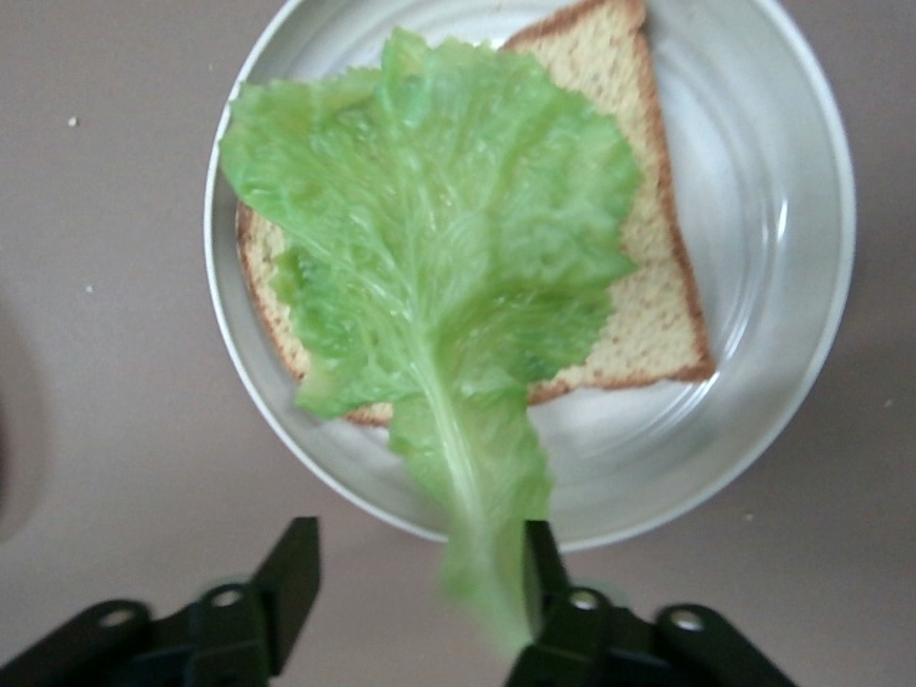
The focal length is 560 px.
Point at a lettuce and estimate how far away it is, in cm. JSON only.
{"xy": [428, 256], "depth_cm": 15.1}
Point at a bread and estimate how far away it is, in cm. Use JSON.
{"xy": [630, 285], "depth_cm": 17.1}
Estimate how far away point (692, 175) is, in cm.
17.1
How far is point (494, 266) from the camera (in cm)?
14.9
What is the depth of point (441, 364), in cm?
15.3
